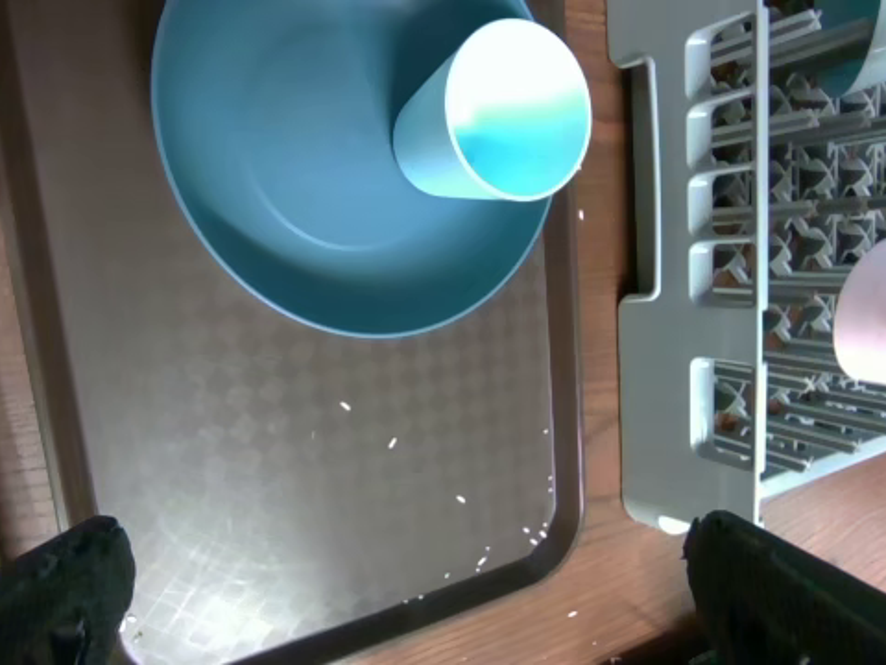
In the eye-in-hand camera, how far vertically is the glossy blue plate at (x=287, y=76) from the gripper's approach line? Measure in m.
Up by 0.056m.
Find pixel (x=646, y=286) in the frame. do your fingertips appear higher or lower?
Lower.
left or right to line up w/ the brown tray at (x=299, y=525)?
Left.
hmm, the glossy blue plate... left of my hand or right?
Left.
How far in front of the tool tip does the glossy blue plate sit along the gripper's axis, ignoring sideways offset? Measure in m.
0.257m.
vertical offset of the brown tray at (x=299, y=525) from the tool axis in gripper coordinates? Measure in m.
Down by 0.169m.
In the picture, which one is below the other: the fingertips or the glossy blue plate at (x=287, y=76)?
The fingertips.
